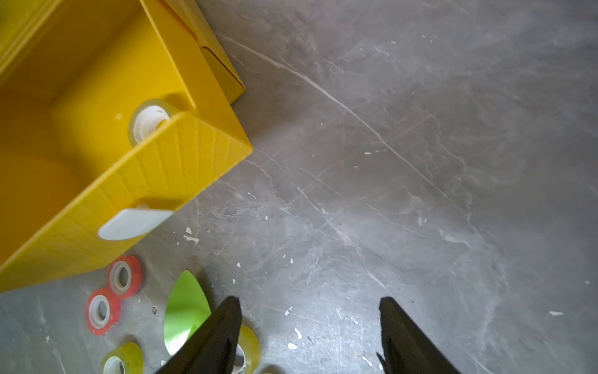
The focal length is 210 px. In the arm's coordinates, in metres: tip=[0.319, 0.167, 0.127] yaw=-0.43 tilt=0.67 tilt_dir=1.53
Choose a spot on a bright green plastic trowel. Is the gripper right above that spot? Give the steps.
Bright green plastic trowel: pixel (187, 308)
Where the gripper would land: (340, 261)
Gap right in the image ≈ -0.176 m
Gap up in the image ≈ -0.059 m
Image right, in the arm's axes = (cos(yaw), sin(yaw)) = (cos(-0.43), sin(-0.43)) = (0.909, -0.417)
Image up, in the arm's axes = (-sin(yaw), cos(yaw)) = (0.417, 0.909)
Move = gap right * image right + gap up * image up = -0.176 * (0.909, -0.417) + (-0.059) * (0.417, 0.909) = (-0.185, 0.020) m
New position = tip + move = (0.319, 0.167) + (-0.185, 0.020) = (0.134, 0.187) m
Length of the move = sqrt((-0.185)^2 + 0.020^2) = 0.186 m
Lined up (within 0.02 m)? 0.186 >= 0.02, so no
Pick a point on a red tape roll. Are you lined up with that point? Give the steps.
Red tape roll: pixel (100, 322)
Where the gripper would land: (340, 261)
Gap right in the image ≈ -0.318 m
Gap up in the image ≈ -0.091 m
Image right, in the arm's axes = (cos(yaw), sin(yaw)) = (cos(-0.43), sin(-0.43)) = (0.909, -0.417)
Image up, in the arm's axes = (-sin(yaw), cos(yaw)) = (0.417, 0.909)
Move = gap right * image right + gap up * image up = -0.318 * (0.909, -0.417) + (-0.091) * (0.417, 0.909) = (-0.327, 0.050) m
New position = tip + move = (0.319, 0.167) + (-0.327, 0.050) = (-0.008, 0.217) m
Length of the move = sqrt((-0.327)^2 + 0.050^2) = 0.331 m
Lined up (within 0.02 m)? 0.331 >= 0.02, so no
